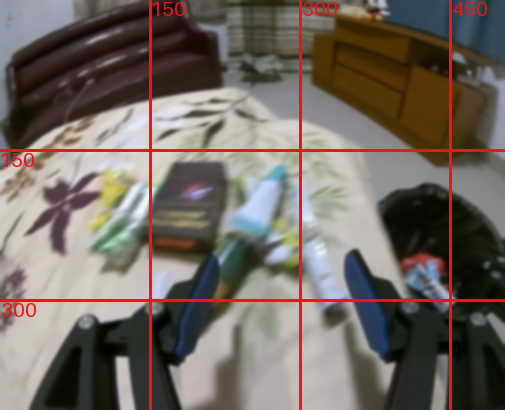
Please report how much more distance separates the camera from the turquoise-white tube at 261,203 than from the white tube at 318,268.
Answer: The camera's distance to the turquoise-white tube at 261,203 is greater than its distance to the white tube at 318,268 by 3.1 cm.
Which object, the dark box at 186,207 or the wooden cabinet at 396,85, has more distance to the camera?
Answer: Of the two, the dark box at 186,207 and the wooden cabinet at 396,85, the farther is the wooden cabinet.
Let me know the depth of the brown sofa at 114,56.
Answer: The brown sofa at 114,56 sits 167.6 cm from the camera.
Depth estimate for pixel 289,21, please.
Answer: From where the picture was taken, pixel 289,21 is about 185.5 cm away.
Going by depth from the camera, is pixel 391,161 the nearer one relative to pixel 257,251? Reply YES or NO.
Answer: NO
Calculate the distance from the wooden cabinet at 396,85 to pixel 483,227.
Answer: Pixel 483,227 lies at a distance from the wooden cabinet at 396,85 of about 124.3 cm.
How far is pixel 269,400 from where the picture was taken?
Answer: From the lens, pixel 269,400 is about 11.0 cm away.
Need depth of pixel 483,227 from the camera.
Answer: Pixel 483,227 lies at roughly 27.9 cm from the camera.
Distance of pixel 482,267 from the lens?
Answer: Along the camera's viewing axis, pixel 482,267 is 26.5 cm out.
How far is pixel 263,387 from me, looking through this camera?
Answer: The camera is separated from pixel 263,387 by 11.6 cm.
